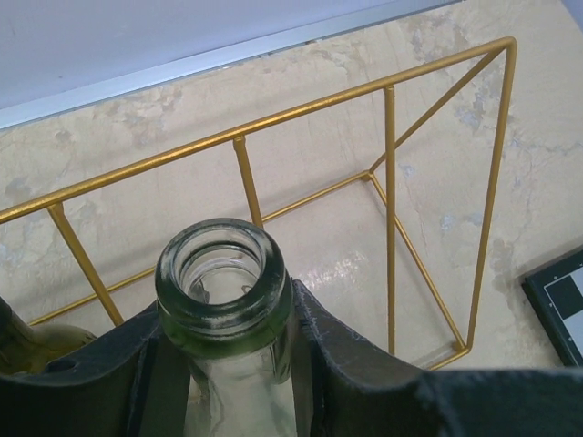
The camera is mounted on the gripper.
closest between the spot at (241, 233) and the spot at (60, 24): the spot at (241, 233)
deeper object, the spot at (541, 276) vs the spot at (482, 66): the spot at (541, 276)
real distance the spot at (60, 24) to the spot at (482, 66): 0.338m
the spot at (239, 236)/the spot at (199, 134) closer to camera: the spot at (239, 236)
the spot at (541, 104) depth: 0.503m
